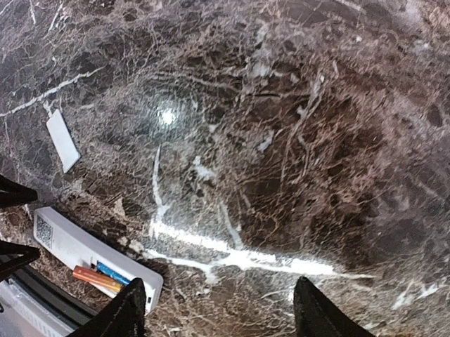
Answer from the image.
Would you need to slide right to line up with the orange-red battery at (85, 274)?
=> Nope.
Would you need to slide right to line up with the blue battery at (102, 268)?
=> Nope.
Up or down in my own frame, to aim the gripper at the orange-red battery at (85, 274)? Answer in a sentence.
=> In the tool frame, pointing straight at the orange-red battery at (85, 274) requires the gripper to move down.
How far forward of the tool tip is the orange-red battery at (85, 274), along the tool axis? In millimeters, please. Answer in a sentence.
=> The axial distance from the jaws to the orange-red battery at (85, 274) is 48 mm.
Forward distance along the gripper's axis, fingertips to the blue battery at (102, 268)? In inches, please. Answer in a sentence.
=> The along-axis distance from the fingertips to the blue battery at (102, 268) works out to 2.2 in.
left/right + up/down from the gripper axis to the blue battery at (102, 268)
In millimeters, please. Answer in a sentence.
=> In the gripper frame, pointing the fingers straight at the blue battery at (102, 268) calls for a shift of 95 mm left and 59 mm down.
